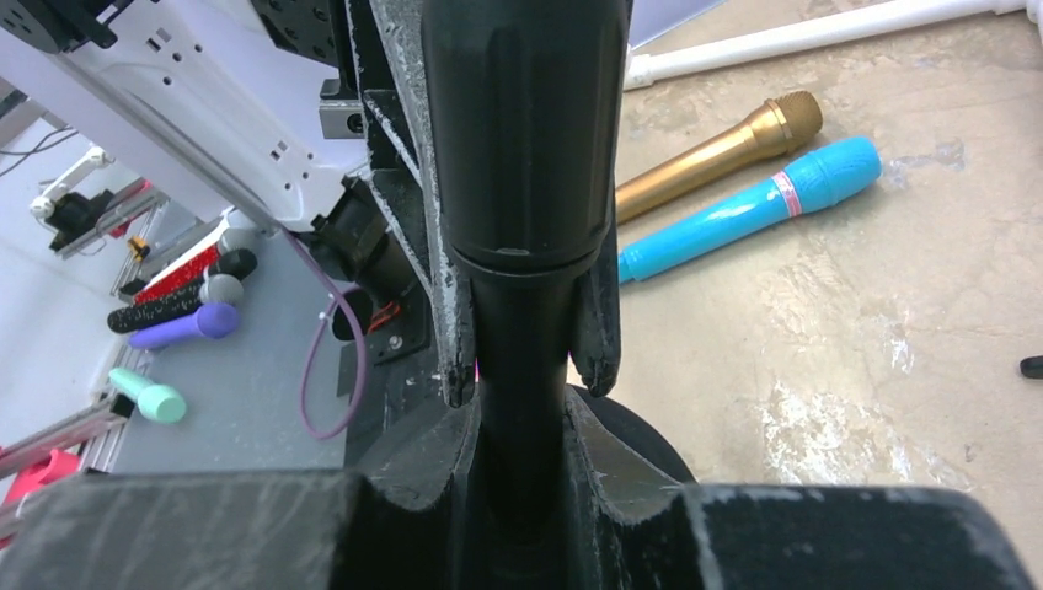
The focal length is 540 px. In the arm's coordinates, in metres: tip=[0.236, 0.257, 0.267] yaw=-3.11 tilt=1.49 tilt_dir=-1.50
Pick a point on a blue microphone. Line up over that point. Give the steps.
Blue microphone: at (834, 171)
Spot straight below the gripper: (707, 573)
Error right in the image ≈ 0.154 m
Error up in the image ≈ 0.247 m
Image right, in the arm's axes = (cos(yaw), sin(yaw)) = (cos(-3.11), sin(-3.11)) = (-1.000, -0.032)
Image up, in the arm's axes = (-sin(yaw), cos(yaw)) = (0.032, -1.000)
Move = error right × image right + error up × image up = 0.154 × (-1.000, -0.032) + 0.247 × (0.032, -1.000) = (-0.146, -0.252) m
New position = tip + move = (0.236, 0.257) + (-0.146, -0.252) = (0.090, 0.005) m
Distance to move = √((-0.146)² + (-0.252)²) = 0.291 m
Already lined up (within 0.02 m)? 0.291 ≥ 0.02, so no
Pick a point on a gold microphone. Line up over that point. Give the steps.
Gold microphone: at (780, 125)
Spot straight below the gripper: (707, 573)
Error right in the image ≈ 0.135 m
Error up in the image ≈ 0.318 m
Image right, in the arm's axes = (cos(yaw), sin(yaw)) = (cos(-3.11), sin(-3.11)) = (-1.000, -0.032)
Image up, in the arm's axes = (-sin(yaw), cos(yaw)) = (0.032, -1.000)
Move = error right × image right + error up × image up = 0.135 × (-1.000, -0.032) + 0.318 × (0.032, -1.000) = (-0.125, -0.322) m
New position = tip + move = (0.236, 0.257) + (-0.125, -0.322) = (0.111, -0.065) m
Distance to move = √((-0.125)² + (-0.322)²) = 0.345 m
Already lined up (within 0.02 m)? 0.345 ≥ 0.02, so no
